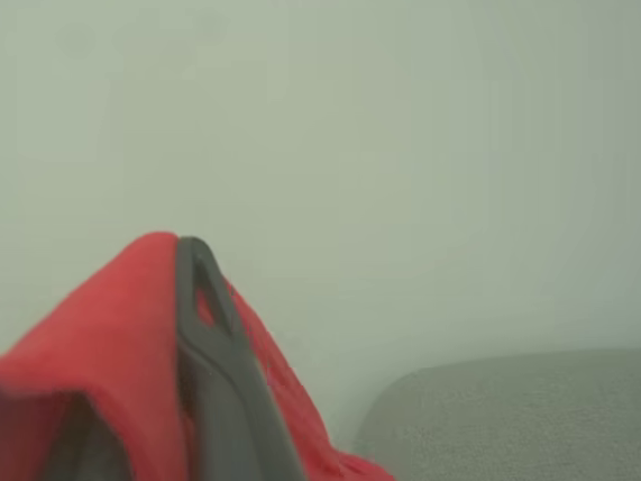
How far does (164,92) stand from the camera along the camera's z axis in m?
0.495

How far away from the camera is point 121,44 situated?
47.8cm

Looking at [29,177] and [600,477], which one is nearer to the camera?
[600,477]

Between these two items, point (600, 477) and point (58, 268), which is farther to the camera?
point (58, 268)

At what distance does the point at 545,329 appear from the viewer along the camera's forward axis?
1.871 feet

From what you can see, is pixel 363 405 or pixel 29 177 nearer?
pixel 29 177

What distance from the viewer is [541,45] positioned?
479 mm

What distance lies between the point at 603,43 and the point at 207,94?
319 millimetres

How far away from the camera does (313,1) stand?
1.533 ft

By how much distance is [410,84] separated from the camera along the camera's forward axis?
492mm

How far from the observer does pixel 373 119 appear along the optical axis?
0.503 m

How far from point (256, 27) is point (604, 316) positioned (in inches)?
16.05

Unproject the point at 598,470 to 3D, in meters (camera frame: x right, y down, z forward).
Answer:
(0.169, 0.142, 0.381)

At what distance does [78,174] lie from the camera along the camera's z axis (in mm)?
525

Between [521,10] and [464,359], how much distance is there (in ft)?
1.046

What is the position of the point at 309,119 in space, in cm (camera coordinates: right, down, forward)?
(-1.1, -10.9, 50.3)

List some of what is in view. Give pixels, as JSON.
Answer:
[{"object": "garment", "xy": [38, 433]}]

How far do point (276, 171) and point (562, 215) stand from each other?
250 millimetres
